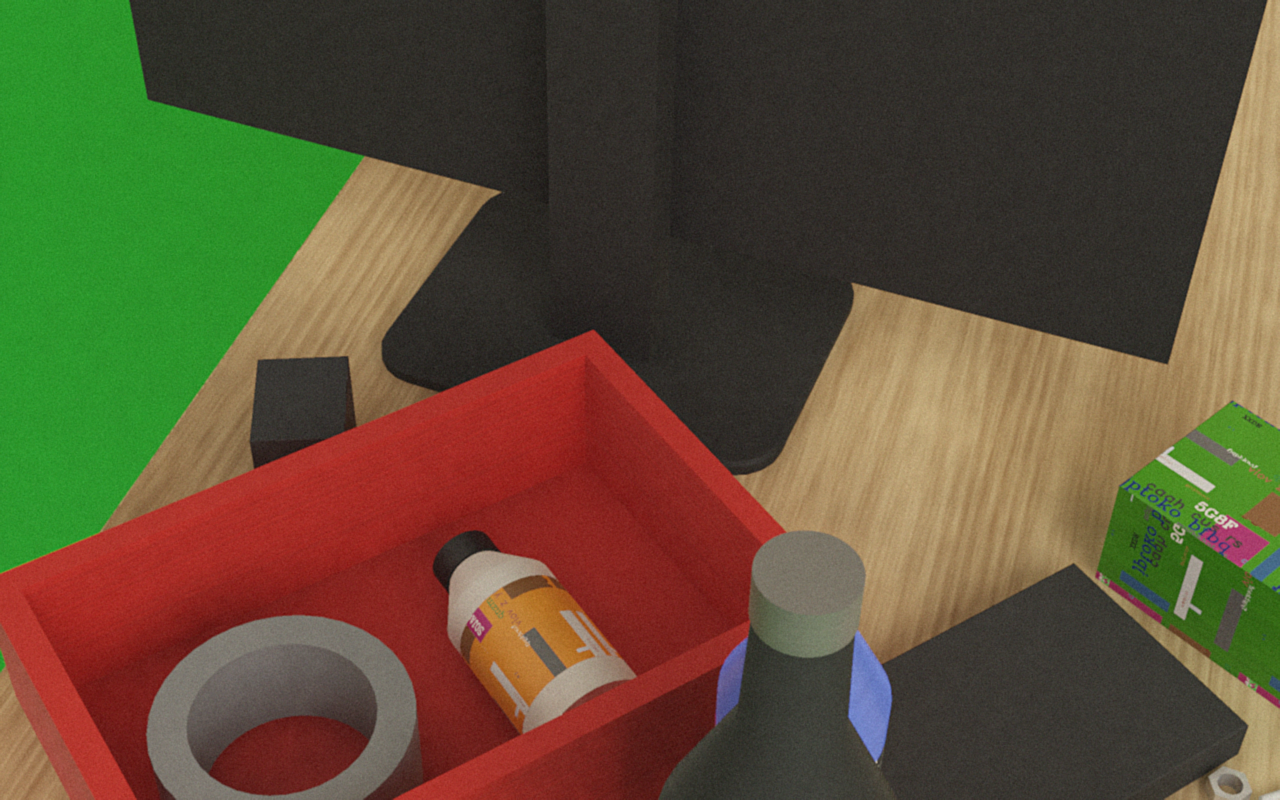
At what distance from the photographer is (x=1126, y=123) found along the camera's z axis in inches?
33.07

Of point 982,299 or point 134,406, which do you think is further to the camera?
point 134,406

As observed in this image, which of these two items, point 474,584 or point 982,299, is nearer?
point 474,584

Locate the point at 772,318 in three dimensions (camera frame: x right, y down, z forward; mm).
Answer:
(71, -43, 1033)

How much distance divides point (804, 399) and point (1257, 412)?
23.5 centimetres

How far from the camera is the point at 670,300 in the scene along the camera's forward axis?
1.042 m

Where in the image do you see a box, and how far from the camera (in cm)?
(1051, 705), 83.2 cm

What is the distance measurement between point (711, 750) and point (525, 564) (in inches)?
11.33

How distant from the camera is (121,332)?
229.8 cm

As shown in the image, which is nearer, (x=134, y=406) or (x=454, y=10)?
(x=454, y=10)

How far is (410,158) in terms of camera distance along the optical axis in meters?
1.013

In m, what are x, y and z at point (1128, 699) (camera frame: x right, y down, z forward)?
(0.210, 0.129, 0.835)

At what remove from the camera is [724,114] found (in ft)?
3.012

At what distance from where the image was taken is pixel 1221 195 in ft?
3.727

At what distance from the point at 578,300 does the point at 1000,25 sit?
27.1cm

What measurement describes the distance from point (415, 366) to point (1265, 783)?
457 mm

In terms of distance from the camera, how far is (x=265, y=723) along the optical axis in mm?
841

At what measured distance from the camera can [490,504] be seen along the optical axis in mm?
938

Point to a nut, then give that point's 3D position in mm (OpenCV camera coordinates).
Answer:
(1228, 780), at (251, 162, 827)
